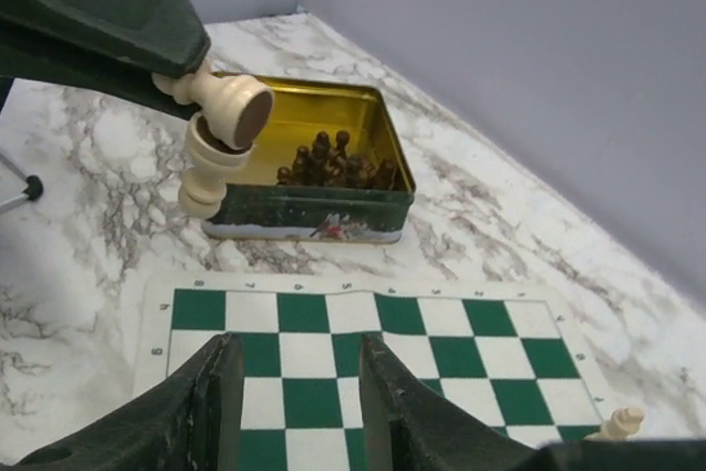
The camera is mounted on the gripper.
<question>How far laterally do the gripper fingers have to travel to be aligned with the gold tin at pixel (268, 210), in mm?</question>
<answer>33mm left to line up with the gold tin at pixel (268, 210).</answer>
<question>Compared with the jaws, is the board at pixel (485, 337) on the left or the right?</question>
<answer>The board at pixel (485, 337)? right.</answer>
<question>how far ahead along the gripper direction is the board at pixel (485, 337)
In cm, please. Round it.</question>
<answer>15cm forward.</answer>
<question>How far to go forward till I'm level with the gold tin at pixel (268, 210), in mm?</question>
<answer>Roughly 237mm.</answer>
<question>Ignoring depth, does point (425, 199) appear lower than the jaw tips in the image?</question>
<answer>No.</answer>
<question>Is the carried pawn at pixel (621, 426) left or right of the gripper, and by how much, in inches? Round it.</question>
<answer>About 7in right, I think.</answer>
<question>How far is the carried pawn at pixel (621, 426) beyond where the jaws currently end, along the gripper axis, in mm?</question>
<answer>Around 63mm to go.</answer>
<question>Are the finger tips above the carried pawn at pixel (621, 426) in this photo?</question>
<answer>Yes.</answer>
